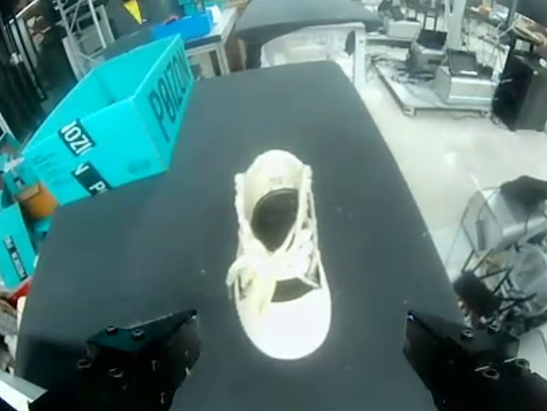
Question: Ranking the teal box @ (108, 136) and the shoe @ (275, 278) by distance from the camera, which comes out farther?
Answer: teal box

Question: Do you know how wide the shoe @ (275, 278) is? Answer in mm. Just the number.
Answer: 80

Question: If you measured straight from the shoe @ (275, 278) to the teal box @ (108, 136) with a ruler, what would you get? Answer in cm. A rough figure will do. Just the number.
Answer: 36

